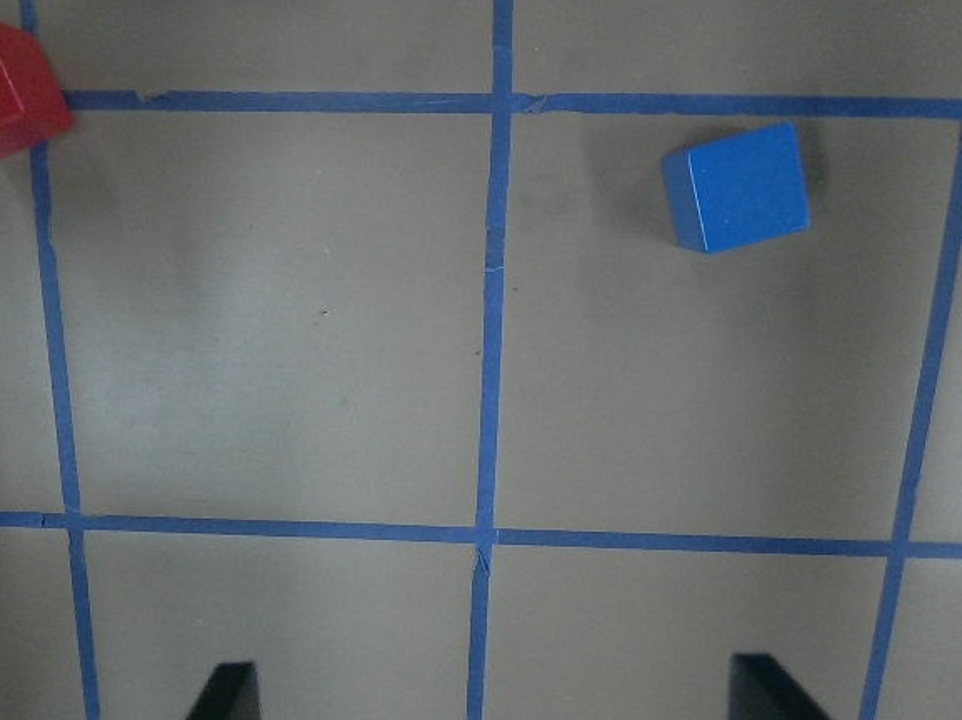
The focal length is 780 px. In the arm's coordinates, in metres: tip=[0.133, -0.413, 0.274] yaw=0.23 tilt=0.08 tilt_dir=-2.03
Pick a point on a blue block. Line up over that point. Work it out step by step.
Blue block: at (737, 192)
Where the gripper would land: (478, 412)
Offset right in the image ≈ 0.120 m
Offset up in the image ≈ 0.112 m
Image right, in the arm's axes = (cos(yaw), sin(yaw)) = (cos(0.23), sin(0.23)) = (0.974, 0.228)
Image up, in the arm's axes = (-sin(yaw), cos(yaw)) = (-0.228, 0.974)
Move = offset right × image right + offset up × image up = 0.120 × (0.974, 0.228) + 0.112 × (-0.228, 0.974) = (0.091, 0.136) m
New position = tip + move = (0.133, -0.413) + (0.091, 0.136) = (0.224, -0.277) m
Length of the move = √(0.091² + 0.136²) = 0.164 m
Lined up already (within 0.02 m)? 0.164 ≥ 0.02, so no
